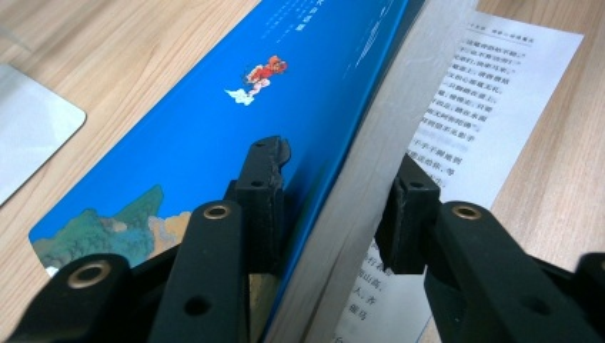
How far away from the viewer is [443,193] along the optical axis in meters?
0.150

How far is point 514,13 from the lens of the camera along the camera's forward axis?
193 millimetres

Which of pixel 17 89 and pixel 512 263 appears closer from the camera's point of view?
pixel 512 263

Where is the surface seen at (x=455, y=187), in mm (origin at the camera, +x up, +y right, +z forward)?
(-8, 75, 151)

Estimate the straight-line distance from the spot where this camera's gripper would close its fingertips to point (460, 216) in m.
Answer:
0.049

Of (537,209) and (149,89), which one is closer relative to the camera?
(537,209)

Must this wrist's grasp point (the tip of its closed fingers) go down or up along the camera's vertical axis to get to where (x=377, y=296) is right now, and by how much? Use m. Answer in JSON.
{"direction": "down", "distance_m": 0.053}

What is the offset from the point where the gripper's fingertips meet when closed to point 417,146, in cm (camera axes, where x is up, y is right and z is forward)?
(1.5, 5.1, 5.2)

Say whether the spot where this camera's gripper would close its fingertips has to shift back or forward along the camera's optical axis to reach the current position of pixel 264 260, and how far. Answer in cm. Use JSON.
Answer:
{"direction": "back", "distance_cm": 2.9}

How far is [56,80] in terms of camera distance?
24.6 cm

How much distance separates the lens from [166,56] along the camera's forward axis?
0.769ft

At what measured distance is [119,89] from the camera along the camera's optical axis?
0.227 metres

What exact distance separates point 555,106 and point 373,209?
145mm

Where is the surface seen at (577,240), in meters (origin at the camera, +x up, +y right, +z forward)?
(-0.029, 0.117, 0.131)

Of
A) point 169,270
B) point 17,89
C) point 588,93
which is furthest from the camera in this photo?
point 17,89

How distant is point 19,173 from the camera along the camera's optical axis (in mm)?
205

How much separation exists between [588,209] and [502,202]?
0.034m

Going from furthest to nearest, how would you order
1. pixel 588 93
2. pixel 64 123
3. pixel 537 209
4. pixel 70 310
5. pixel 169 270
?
pixel 64 123
pixel 588 93
pixel 537 209
pixel 169 270
pixel 70 310

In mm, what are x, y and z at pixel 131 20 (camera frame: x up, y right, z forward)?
(130, -147, 265)

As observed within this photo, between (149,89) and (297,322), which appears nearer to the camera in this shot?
(297,322)

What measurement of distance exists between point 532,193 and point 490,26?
0.371ft

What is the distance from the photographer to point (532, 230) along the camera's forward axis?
0.135 m

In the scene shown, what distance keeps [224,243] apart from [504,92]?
0.174m

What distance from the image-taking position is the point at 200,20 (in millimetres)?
247

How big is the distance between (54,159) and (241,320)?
22.4 cm

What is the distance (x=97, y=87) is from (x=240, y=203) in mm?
219

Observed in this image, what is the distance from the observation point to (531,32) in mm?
184
